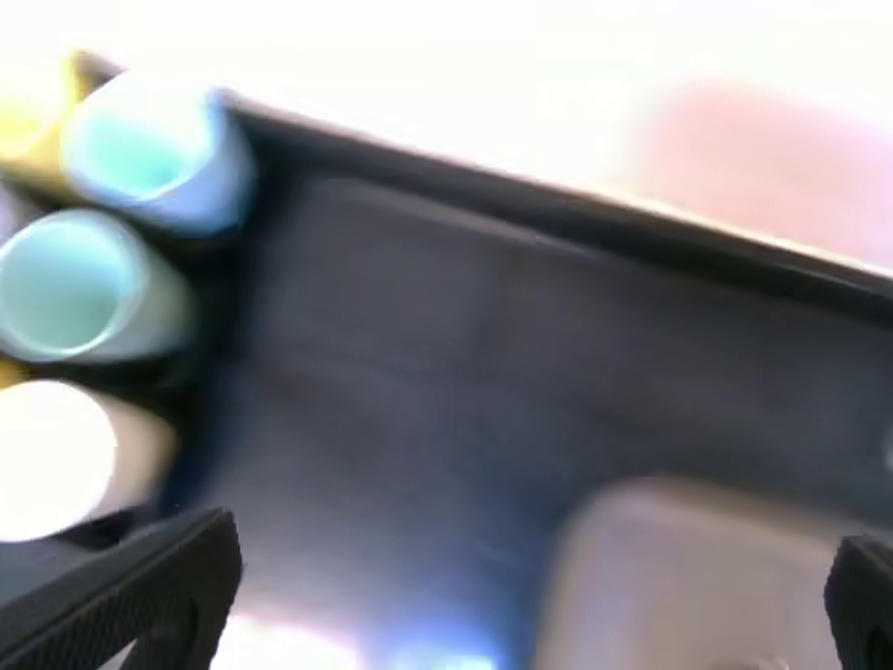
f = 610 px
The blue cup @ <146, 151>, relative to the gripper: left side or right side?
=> left
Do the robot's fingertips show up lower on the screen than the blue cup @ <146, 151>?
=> yes
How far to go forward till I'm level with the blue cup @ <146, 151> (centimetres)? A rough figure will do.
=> 23
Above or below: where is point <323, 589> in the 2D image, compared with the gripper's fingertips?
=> below
